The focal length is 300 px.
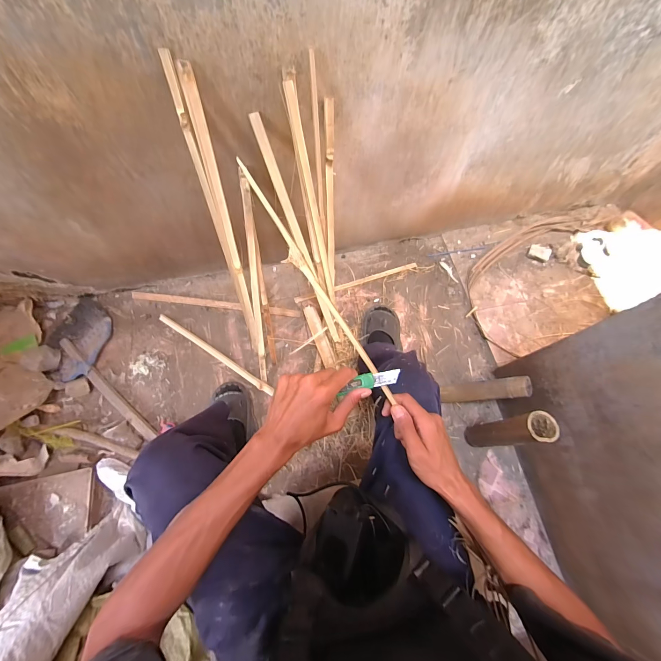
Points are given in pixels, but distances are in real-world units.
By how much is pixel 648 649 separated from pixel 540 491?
30.6 cm

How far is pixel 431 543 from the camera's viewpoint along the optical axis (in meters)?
0.47

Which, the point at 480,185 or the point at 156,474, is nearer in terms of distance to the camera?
the point at 156,474

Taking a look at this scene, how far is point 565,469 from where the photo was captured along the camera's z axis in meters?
0.75

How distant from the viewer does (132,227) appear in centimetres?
85.7

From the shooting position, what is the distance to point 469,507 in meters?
0.40

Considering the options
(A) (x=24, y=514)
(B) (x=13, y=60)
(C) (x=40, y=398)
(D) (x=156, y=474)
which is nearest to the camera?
(D) (x=156, y=474)

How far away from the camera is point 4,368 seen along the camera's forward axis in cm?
92.9

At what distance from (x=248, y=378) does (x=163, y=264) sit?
48.9cm

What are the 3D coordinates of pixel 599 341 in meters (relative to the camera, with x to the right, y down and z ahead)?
(0.540, 0.021, 0.610)

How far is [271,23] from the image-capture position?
0.53 m

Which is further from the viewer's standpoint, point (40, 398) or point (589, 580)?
point (40, 398)

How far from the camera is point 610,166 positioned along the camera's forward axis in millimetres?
1062

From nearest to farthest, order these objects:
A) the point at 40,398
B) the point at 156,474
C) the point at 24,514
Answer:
the point at 156,474 → the point at 24,514 → the point at 40,398

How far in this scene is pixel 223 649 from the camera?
43.3 centimetres

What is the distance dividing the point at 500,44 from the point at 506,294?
28.53 inches

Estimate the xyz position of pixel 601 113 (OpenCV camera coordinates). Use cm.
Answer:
(76.2, -61.0, 85.5)

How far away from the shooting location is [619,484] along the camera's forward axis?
2.048 feet

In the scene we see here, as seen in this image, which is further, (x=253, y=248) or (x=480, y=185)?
(x=480, y=185)

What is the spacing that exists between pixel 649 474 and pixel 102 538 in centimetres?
119.5

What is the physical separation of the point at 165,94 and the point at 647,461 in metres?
1.15

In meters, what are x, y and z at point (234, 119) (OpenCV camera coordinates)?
(-0.207, -0.457, 0.658)

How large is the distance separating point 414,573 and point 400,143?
904 mm
